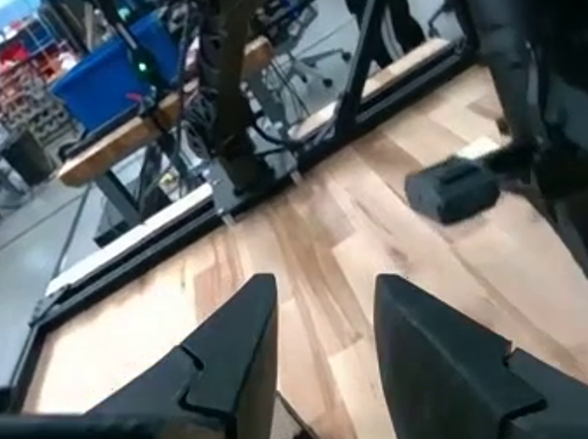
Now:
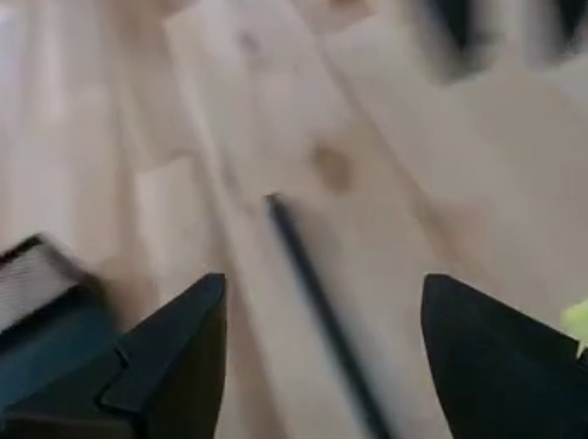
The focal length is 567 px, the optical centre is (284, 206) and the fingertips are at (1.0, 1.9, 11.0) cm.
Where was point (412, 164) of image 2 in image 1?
[538, 319]
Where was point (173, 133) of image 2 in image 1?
[352, 323]
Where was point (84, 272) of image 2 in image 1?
[304, 422]
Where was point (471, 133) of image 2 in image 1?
[579, 292]
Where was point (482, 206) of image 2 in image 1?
out of view
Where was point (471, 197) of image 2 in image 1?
out of view
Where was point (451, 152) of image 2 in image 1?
[565, 307]
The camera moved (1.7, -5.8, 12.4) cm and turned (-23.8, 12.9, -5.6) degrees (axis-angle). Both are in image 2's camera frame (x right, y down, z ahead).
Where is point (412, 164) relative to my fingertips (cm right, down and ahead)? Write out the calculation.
Match in image 1: (538, 319)
Lens distortion: small
With the camera's turn undone = (538, 319) rotated by (23.8, -12.9, 5.6) degrees = (395, 97)
Parallax in y = 97 - 164 = -67 px
Pixels from centre = 97 - 206 = -109 px
Depth = (focal length * move down - pixels from centre * move ahead) / parallax = (567 * (-5.8) - (-109) * 12.4) / (-67) = (-3288.6 - (-1351.6)) / (-67) = -1937 / (-67) = 28.9 cm
Right of the camera = (x - centre x) * depth / focal length = (412 - 284) * 28.9 / 567 = 6.5 cm
Down from the camera = (y - centre y) * depth / focal length = (164 - 206) * 28.9 / 567 = -2.1 cm
From the fingertips = (right, down, depth) - fingertips = (6.5, -2.1, 28.9) - (1.0, 1.9, 11.0) = (5.5, -4.0, 17.9) cm
Would the fingertips close on that exact spot? no
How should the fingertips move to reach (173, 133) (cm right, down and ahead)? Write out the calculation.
Match in image 1: (352, 323)
Lens distortion: small
With the camera's turn undone = (352, 323) rotated by (23.8, -12.9, 5.6) degrees = (222, 83)
Parallax in y = 83 - 133 = -50 px
Pixels from centre = 83 - 206 = -123 px
Depth = (focal length * move down - pixels from centre * move ahead) / parallax = (567 * (-5.8) - (-123) * 12.4) / (-50) = (-3288.6 - (-1525.2)) / (-50) = -1763.4 / (-50) = 35.3 cm
Right of the camera = (x - centre x) * depth / focal length = (173 - 284) * 35.3 / 567 = -6.9 cm
Down from the camera = (y - centre y) * depth / focal length = (133 - 206) * 35.3 / 567 = -4.5 cm
From the fingertips = (right, down, depth) - fingertips = (-6.9, -4.5, 35.3) - (1.0, 1.9, 11.0) = (-7.9, -6.4, 24.3) cm
Would the fingertips close on that exact spot? no
